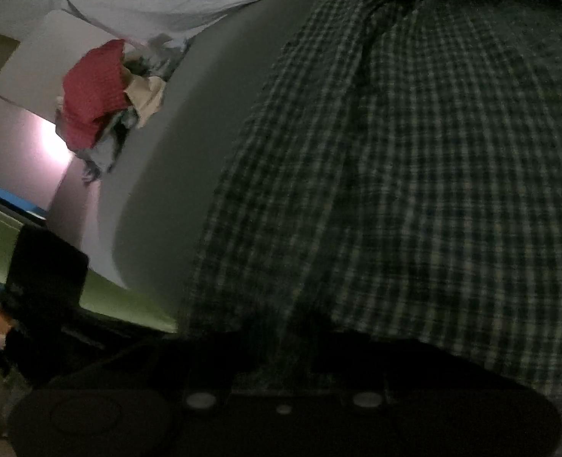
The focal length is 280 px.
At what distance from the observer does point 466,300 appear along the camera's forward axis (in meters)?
0.105

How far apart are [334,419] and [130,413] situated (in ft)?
0.140

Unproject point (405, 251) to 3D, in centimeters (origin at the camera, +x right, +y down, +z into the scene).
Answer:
(6.1, 1.1, 13.1)

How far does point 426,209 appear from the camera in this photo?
13.2 cm

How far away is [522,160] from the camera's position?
106 millimetres

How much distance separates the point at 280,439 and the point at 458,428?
36 millimetres

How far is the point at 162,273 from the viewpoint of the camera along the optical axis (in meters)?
0.247

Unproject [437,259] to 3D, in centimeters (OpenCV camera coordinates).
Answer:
(7.4, 1.4, 11.9)

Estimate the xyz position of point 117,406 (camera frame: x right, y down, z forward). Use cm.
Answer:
(-3.6, 3.8, 4.5)

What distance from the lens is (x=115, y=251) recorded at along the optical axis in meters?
0.340

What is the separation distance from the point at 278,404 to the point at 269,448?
1.4 centimetres

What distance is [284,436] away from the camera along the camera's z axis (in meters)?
0.042

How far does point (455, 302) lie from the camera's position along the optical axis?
0.354ft

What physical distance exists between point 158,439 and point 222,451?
0.041 ft

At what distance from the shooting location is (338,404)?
51 millimetres

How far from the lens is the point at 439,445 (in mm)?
34

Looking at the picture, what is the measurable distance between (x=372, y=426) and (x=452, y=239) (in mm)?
105

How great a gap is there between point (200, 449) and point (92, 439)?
22mm
